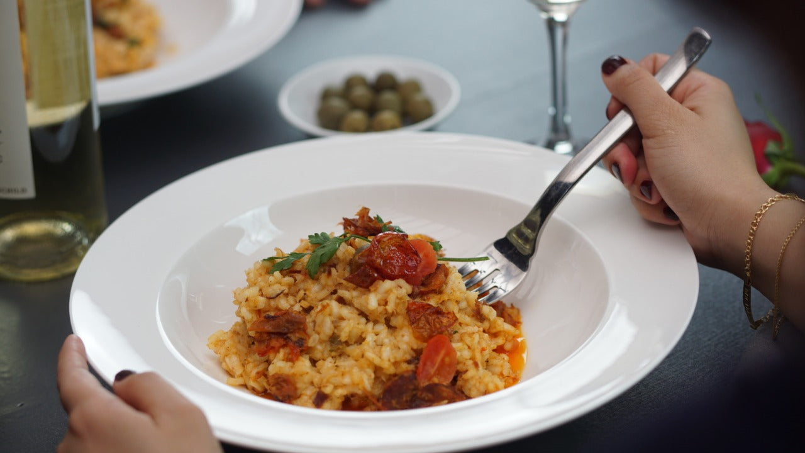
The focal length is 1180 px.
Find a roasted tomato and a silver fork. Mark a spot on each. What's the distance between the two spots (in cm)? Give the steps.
Roasted tomato: at (387, 260), depth ≈ 50.2 cm
Silver fork: at (533, 223), depth ≈ 54.7 cm
Difference across the image ≈ 6.9 cm
Depth difference = 54.7 − 50.2 = 4.5 cm
Straight-line distance = √(difference across the image² + depth difference²) = √(6.9² + 4.5²) = 8.2 cm
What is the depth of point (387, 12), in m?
0.93
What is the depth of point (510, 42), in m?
0.86
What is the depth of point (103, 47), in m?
0.77
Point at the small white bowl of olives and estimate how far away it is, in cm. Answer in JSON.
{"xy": [368, 95], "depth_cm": 74.0}
